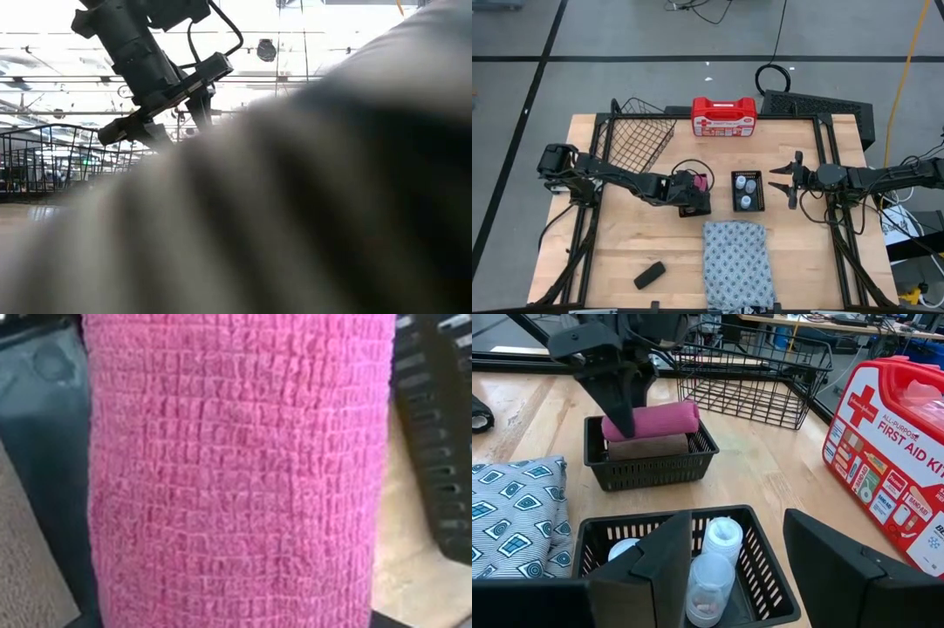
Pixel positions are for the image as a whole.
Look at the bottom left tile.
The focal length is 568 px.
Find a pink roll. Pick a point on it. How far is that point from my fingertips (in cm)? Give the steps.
Where the fingertips would meet: pixel (228, 624), depth ≈ 11.0 cm
Pink roll: pixel (233, 468), depth ≈ 7.2 cm
Ahead = object depth − fingertip depth = 7.2 − 11.0 = -3.8 cm
Right of the fingertips ≈ -0.3 cm
Down from the fingertips ≈ -2.6 cm
Distance = √(ahead² + right² + down²) = √((-3.8)² + (-0.3)² + (-2.6)²) = 4.6 cm
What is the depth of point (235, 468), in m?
0.072
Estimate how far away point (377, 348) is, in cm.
7.3
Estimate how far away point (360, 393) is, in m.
0.073
